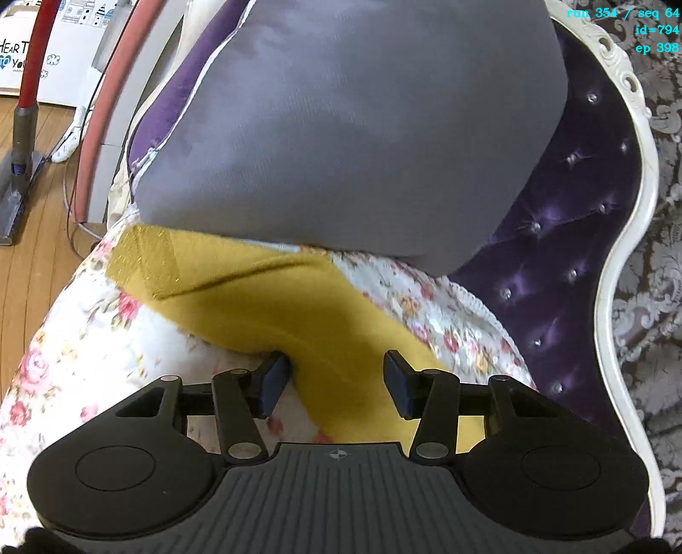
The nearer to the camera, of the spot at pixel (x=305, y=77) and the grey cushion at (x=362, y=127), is the spot at pixel (x=305, y=77).
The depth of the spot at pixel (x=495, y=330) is 40.4cm.
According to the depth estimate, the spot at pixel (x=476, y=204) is 27.1cm from the camera.
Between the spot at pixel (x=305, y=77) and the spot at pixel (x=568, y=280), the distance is 48.7cm.
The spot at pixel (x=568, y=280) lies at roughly 41.1cm from the camera.
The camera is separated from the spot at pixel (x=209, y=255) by 14.9cm.
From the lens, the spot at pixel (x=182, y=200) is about 14.7cm away.
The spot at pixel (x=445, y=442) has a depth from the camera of 6.3cm.
